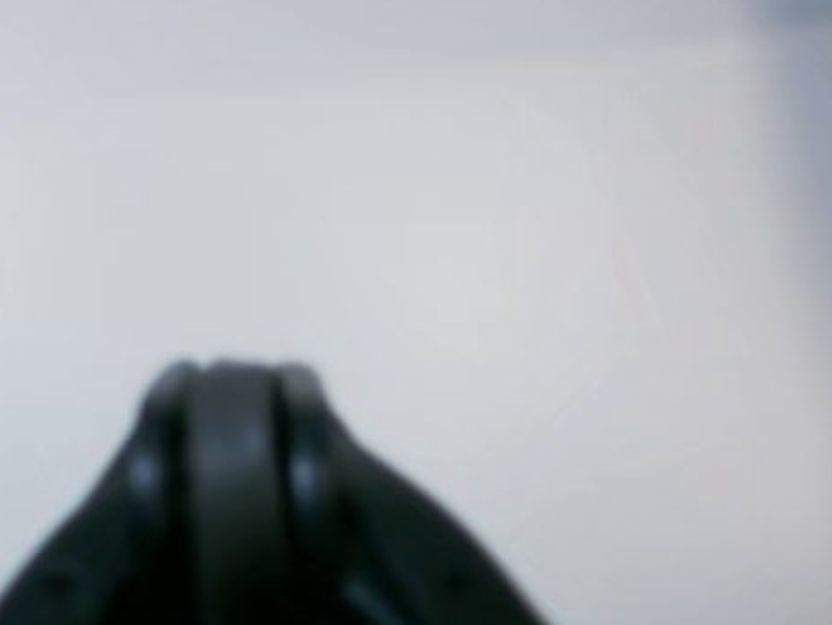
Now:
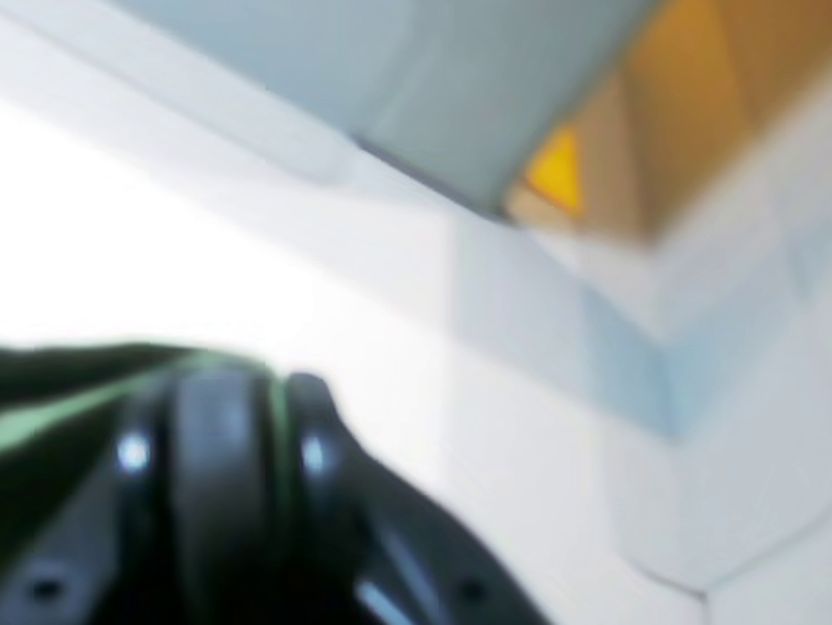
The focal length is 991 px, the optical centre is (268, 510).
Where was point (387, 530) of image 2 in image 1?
on the gripper
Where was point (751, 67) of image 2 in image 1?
out of view
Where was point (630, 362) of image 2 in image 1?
out of view
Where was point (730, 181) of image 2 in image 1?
out of view
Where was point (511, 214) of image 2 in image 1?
out of view
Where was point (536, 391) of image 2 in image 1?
out of view
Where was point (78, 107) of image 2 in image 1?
out of view
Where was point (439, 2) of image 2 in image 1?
out of view
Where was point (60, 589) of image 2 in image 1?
on the gripper
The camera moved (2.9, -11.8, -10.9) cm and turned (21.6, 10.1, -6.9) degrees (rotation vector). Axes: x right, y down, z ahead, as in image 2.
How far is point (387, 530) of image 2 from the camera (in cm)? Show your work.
In image 1: it moves with the camera, so can't triangulate
Estimated depth ≈ 9.0 cm
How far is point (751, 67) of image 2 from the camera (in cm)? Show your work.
In image 1: out of view, so can't triangulate
Estimated depth ≈ 62.6 cm
